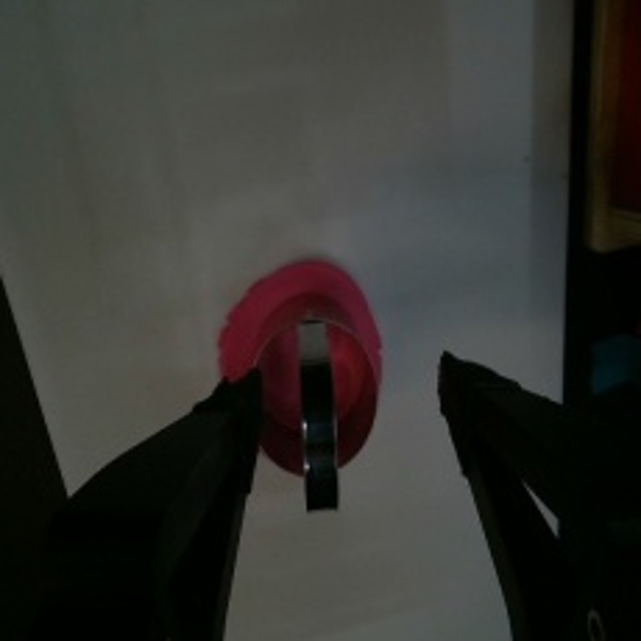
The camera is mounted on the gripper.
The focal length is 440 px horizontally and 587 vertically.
Prompt: Could you estimate how much farther pixel (405, 277) is from the camera than the cutter seen at (313, 416)?
(a) 0.034 m (b) 0.064 m (c) 0.122 m
Response: b

Prompt: Give me the range from the camera to pixel (578, 199).
(a) 0.236 m (b) 0.418 m (c) 1.306 m (d) 0.739 m
Response: a

Prompt: Which has more distance from the camera: pixel (561, 313) or pixel (636, 160)?
(a) pixel (561, 313) (b) pixel (636, 160)
Response: a

Prompt: distance pixel (636, 160) and the cutter seen at (313, 416)
(a) 0.495 m (b) 0.184 m (c) 0.302 m (d) 0.112 m
Response: b

Prompt: Report the depth value at pixel (411, 438).
(a) 0.479 m (b) 0.259 m
Response: b

Prompt: Tell me the distance between the camera and pixel (405, 96).
(a) 0.215 m (b) 0.417 m (c) 0.111 m (d) 0.807 m
Response: a

Prompt: How long would a straight line from pixel (405, 96) to pixel (405, 277) be?
(a) 0.069 m (b) 0.126 m
Response: a

Prompt: For this image, determine the depth of pixel (394, 491).
(a) 0.134 m (b) 0.266 m
Response: b

